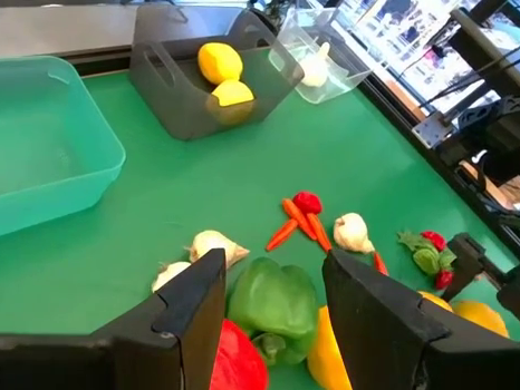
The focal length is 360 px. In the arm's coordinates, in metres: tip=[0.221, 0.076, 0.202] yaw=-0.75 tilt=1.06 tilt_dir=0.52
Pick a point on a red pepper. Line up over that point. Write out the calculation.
Red pepper: at (307, 200)
Spot straight below the gripper: (112, 385)
Gap right in the image ≈ 0.184 m
Gap up in the image ≈ 0.214 m
Image right, in the arm's axes = (cos(yaw), sin(yaw)) = (cos(-0.75), sin(-0.75)) = (0.732, -0.682)
Image up, in the arm's axes = (-sin(yaw), cos(yaw)) = (0.682, 0.732)
Move = gap right × image right + gap up × image up = 0.184 × (0.732, -0.682) + 0.214 × (0.682, 0.732) = (0.281, 0.031) m
Target = tip + move = (0.221, 0.076) + (0.281, 0.031) = (0.502, 0.107) m
Distance to move = √(0.281² + 0.031²) = 0.283 m
Already lined up (within 0.02 m)? 0.283 ≥ 0.02, so no
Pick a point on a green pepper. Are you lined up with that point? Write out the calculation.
Green pepper: at (275, 299)
Spot straight below the gripper: (112, 385)
Gap right in the image ≈ 0.100 m
Gap up in the image ≈ 0.060 m
Image right, in the arm's axes = (cos(yaw), sin(yaw)) = (cos(-0.75), sin(-0.75)) = (0.732, -0.682)
Image up, in the arm's axes = (-sin(yaw), cos(yaw)) = (0.682, 0.732)
Move = gap right × image right + gap up × image up = 0.100 × (0.732, -0.682) + 0.060 × (0.682, 0.732) = (0.114, -0.024) m
Target = tip + move = (0.221, 0.076) + (0.114, -0.024) = (0.335, 0.052) m
Distance to move = √(0.114² + (-0.024)²) = 0.116 m
Lined up (within 0.02 m)? 0.116 ≥ 0.02, so no
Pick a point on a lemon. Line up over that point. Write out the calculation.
Lemon: at (220, 59)
Spot straight below the gripper: (112, 385)
Gap right in the image ≈ 0.053 m
Gap up in the image ≈ 0.386 m
Image right, in the arm's axes = (cos(yaw), sin(yaw)) = (cos(-0.75), sin(-0.75)) = (0.732, -0.682)
Image up, in the arm's axes = (-sin(yaw), cos(yaw)) = (0.682, 0.732)
Move = gap right × image right + gap up × image up = 0.053 × (0.732, -0.682) + 0.386 × (0.682, 0.732) = (0.302, 0.246) m
Target = tip + move = (0.221, 0.076) + (0.302, 0.246) = (0.523, 0.322) m
Distance to move = √(0.302² + 0.246²) = 0.390 m
Already lined up (within 0.02 m)? 0.390 ≥ 0.02, so no
